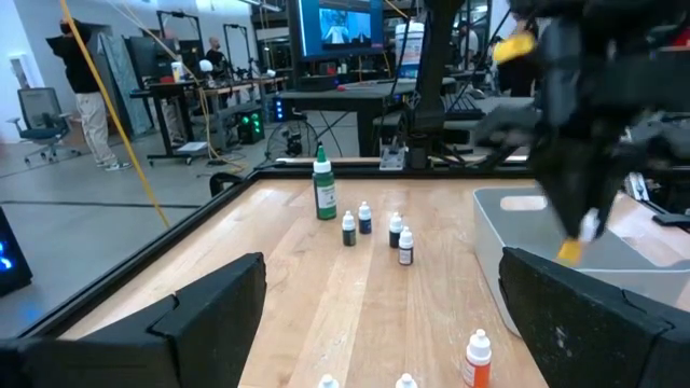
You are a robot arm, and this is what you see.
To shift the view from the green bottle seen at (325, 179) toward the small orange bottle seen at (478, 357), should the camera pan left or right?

Right

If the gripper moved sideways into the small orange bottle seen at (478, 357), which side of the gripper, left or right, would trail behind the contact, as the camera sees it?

Left

